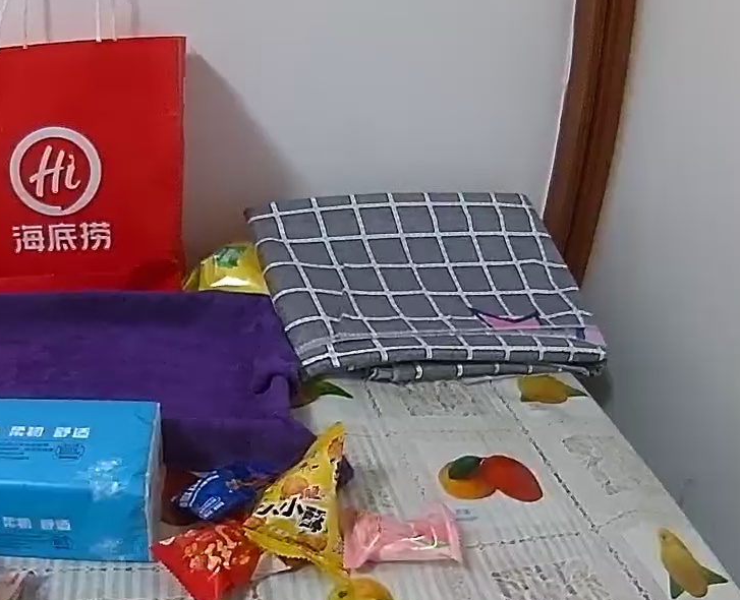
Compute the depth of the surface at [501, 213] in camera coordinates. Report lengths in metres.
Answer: 0.722 m
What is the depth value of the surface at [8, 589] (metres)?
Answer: 0.265 m
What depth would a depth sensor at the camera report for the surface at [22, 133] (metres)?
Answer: 0.476 m
